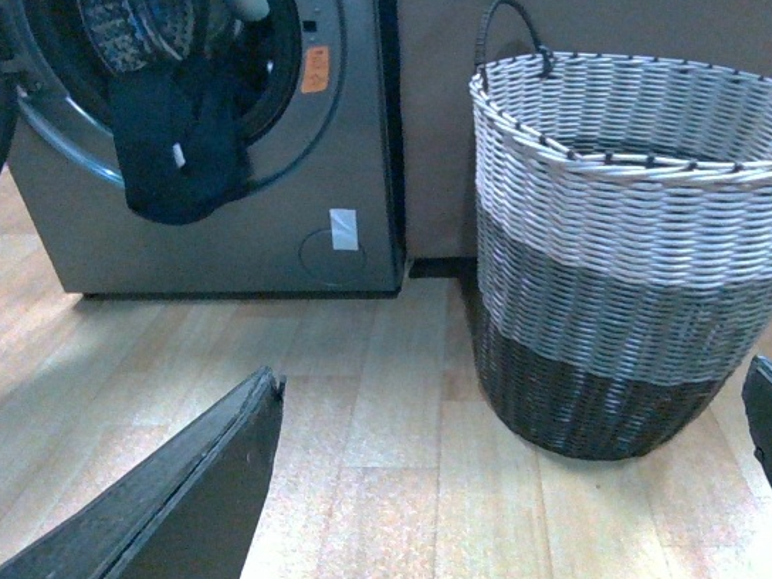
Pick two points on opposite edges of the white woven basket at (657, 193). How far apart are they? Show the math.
Actual span: about 54.3 cm
Edges: (616, 458), (691, 63)
Span in the image = sqrt((691 - 616)^2 + (458 - 63)^2) = 402 px
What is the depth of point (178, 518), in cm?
7.5
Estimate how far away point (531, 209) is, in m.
0.586
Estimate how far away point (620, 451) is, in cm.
72.5
